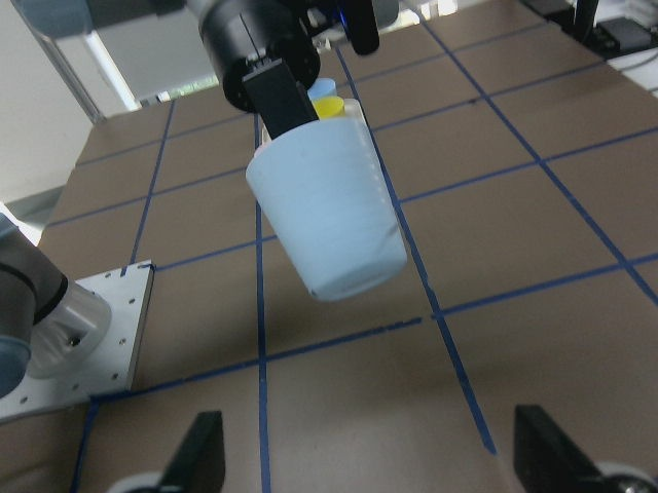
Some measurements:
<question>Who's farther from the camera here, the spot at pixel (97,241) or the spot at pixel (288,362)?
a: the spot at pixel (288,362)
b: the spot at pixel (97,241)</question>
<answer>b</answer>
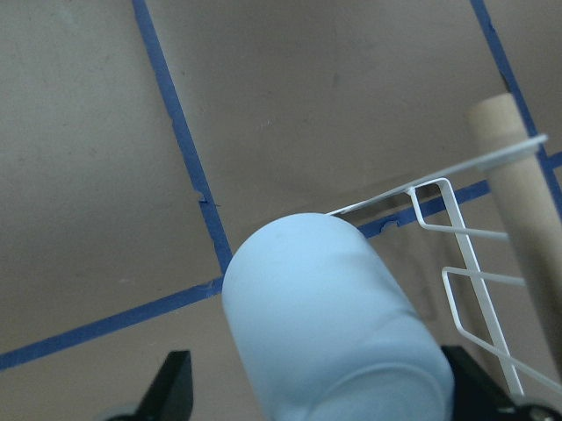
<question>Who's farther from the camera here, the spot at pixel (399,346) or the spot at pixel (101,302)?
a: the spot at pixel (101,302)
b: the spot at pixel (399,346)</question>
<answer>a</answer>
